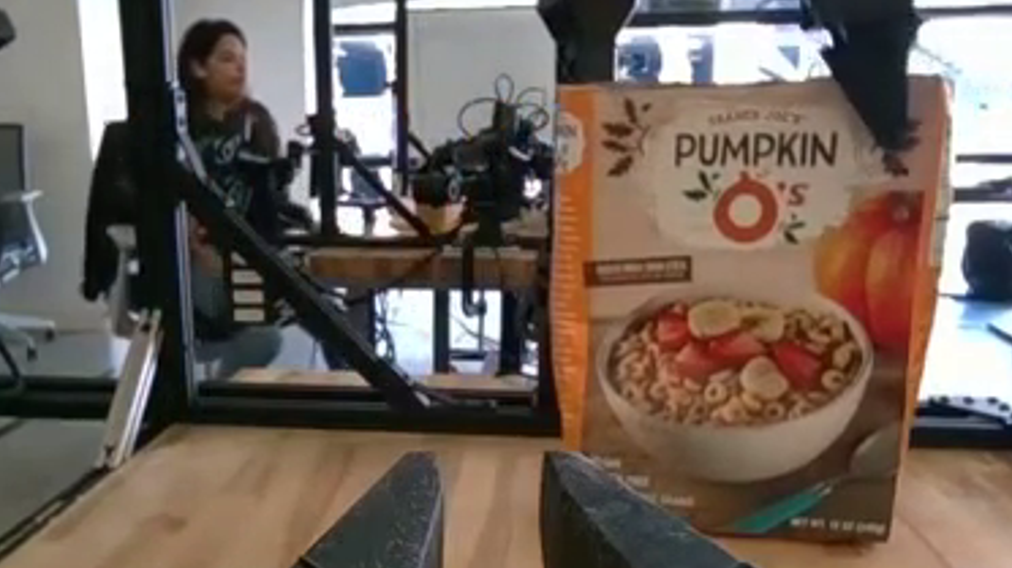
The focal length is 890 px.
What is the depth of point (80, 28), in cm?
370.8
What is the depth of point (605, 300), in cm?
55.4
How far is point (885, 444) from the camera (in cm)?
53.2
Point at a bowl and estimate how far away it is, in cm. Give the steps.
Location: (741, 452)
Endpoints: (604, 394), (870, 374)
Apparent size = sqrt((870 - 604)^2 + (394 - 374)^2) = 267 px
True size: about 15.7 cm
Distance = focal length * true size / apparent size = 890 * 15.7 / 267 = 52.3 cm
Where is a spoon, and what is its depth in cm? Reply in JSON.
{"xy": [874, 463], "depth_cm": 53.6}
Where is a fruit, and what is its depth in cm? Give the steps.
Location: (869, 270)
Endpoints: (869, 199), (869, 332)
Apparent size = 332 - 199 = 133 px
True size: about 7.7 cm
Distance = focal length * true size / apparent size = 890 * 7.7 / 133 = 51.5 cm
